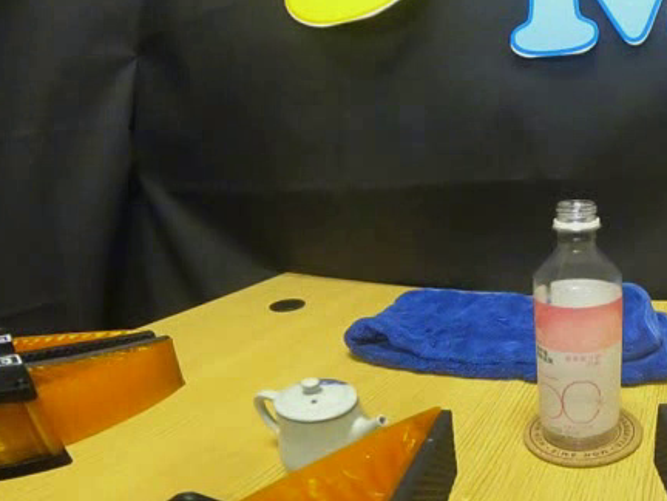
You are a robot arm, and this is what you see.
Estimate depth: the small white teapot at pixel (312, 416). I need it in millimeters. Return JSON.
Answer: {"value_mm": 309}
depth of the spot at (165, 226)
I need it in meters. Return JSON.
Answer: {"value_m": 1.150}
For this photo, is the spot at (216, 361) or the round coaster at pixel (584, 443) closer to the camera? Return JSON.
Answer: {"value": "round coaster at pixel (584, 443)"}
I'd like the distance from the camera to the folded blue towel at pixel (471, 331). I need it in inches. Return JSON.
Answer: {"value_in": 19.1}
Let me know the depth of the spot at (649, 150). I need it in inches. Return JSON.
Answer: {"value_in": 19.5}
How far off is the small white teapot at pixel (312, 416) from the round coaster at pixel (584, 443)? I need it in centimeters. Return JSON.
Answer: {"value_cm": 18.9}
